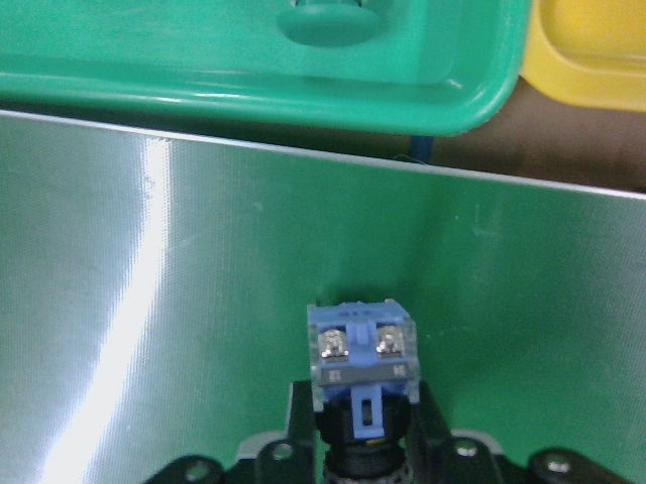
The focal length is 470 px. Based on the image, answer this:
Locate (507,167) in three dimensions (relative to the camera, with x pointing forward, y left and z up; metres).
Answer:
(0.212, -0.081, 0.032)

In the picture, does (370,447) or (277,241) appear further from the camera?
(277,241)

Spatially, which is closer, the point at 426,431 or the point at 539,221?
the point at 426,431

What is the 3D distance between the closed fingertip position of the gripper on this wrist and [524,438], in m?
0.061

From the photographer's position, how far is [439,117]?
178 millimetres

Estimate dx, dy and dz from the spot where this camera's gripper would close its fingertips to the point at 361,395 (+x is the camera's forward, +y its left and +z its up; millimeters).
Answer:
(-23, 1, 14)

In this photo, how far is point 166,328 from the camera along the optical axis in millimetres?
168

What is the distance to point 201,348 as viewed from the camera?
0.169 m

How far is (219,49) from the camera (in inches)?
8.04

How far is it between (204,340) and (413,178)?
0.093 metres

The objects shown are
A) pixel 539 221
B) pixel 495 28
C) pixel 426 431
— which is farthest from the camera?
pixel 495 28

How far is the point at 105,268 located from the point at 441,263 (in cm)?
11.7

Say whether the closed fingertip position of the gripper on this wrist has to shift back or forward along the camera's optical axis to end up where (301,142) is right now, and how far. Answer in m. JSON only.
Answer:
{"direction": "forward", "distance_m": 0.051}

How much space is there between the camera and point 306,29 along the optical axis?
7.05 inches

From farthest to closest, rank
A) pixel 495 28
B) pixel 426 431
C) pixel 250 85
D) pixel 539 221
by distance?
pixel 250 85
pixel 495 28
pixel 539 221
pixel 426 431

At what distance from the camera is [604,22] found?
195mm

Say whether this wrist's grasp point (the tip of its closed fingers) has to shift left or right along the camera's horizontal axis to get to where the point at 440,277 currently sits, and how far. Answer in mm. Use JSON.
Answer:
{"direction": "right", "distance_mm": 27}

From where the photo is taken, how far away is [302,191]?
154 mm

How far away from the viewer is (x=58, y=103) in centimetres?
19.4

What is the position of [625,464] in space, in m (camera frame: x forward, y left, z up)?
(0.167, -0.107, -0.081)

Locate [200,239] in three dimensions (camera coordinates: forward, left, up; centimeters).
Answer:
(16.0, 4.4, 0.0)

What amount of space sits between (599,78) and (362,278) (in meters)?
0.118

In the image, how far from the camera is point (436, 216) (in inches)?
5.98

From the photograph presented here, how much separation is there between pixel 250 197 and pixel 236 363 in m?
0.061

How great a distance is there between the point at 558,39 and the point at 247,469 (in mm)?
201

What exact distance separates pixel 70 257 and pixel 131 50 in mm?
100

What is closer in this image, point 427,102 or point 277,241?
point 277,241
